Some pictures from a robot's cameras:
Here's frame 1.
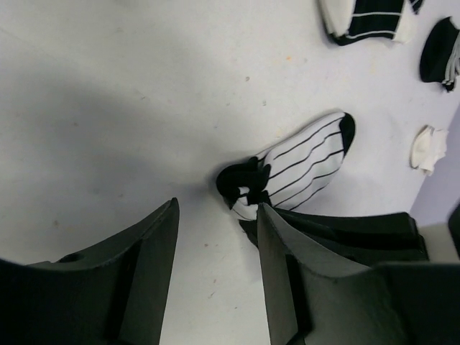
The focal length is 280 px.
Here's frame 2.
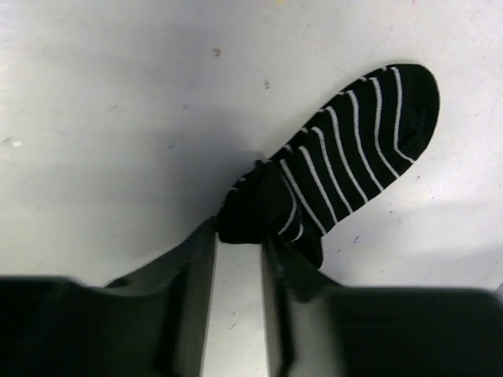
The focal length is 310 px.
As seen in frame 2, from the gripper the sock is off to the right.
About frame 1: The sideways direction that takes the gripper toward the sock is right.
